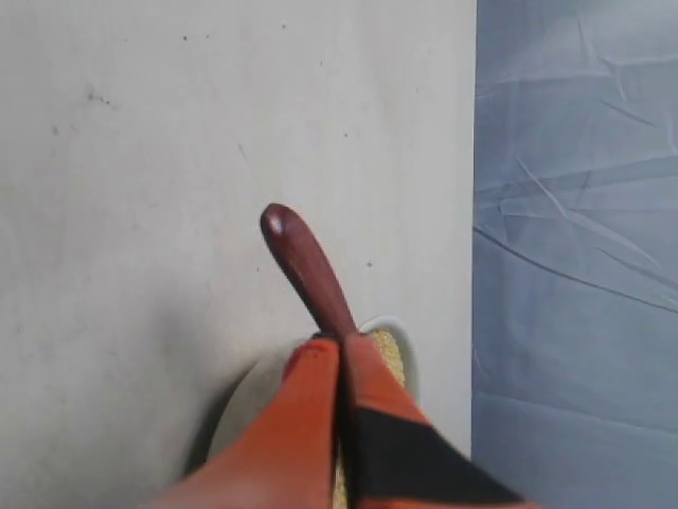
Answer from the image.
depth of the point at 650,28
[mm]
517 millimetres

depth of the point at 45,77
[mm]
137 millimetres

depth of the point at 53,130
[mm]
140 millimetres

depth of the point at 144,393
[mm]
175 millimetres

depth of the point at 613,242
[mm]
578 millimetres

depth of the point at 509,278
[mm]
644 millimetres

